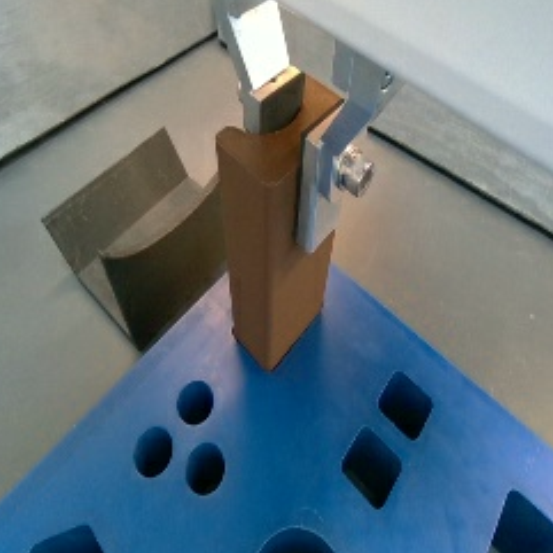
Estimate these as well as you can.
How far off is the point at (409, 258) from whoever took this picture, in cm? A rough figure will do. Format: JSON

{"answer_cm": 30}

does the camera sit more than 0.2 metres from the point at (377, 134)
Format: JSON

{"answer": true}

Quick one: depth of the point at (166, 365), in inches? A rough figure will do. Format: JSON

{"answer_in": 8}

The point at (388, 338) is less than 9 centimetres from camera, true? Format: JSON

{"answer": false}

